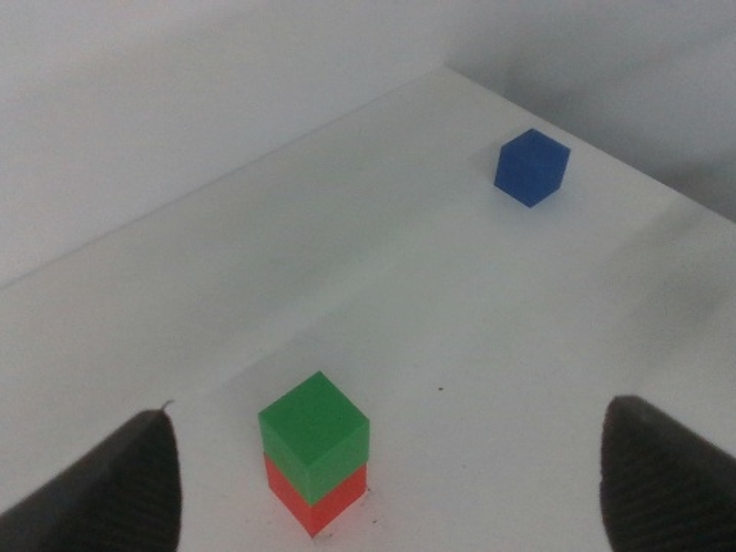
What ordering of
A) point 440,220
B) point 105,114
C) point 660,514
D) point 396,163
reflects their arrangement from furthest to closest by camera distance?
point 396,163 > point 440,220 > point 105,114 > point 660,514

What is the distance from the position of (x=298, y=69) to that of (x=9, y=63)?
11.83 inches

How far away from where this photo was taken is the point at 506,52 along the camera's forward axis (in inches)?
39.74

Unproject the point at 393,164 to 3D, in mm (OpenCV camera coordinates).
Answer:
(28, -124, 771)

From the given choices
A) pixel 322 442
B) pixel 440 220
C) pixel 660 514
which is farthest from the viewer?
pixel 440 220

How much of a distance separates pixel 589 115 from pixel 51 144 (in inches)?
26.57

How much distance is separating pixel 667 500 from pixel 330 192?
66.3 centimetres

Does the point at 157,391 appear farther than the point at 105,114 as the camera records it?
No

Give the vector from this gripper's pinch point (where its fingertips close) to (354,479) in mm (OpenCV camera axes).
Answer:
(-13, 110, 363)

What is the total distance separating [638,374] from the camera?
22.97 inches

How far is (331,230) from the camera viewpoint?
0.70m

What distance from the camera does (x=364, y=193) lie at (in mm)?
740

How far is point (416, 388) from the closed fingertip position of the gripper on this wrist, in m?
0.46

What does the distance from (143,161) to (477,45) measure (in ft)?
1.66

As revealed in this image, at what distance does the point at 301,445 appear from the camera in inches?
16.79

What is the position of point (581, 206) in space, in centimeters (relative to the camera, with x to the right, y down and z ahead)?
(22.2, -7.2, 72.2)

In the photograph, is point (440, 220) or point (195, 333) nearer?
point (195, 333)

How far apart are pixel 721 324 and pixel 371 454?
13.33 inches

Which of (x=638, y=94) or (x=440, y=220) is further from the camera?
(x=638, y=94)

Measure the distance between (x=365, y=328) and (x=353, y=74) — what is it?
13.77 inches

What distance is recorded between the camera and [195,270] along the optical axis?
2.205ft

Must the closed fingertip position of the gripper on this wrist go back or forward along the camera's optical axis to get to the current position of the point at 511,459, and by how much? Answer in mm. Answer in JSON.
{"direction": "forward", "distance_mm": 412}

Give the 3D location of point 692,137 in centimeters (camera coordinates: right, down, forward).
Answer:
(39.1, -16.8, 84.4)

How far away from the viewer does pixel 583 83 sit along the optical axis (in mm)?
925

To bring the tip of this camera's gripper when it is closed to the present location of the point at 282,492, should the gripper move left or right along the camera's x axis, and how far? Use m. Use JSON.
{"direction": "left", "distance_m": 0.064}

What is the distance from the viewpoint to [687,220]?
0.71 m

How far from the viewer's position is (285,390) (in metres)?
0.58
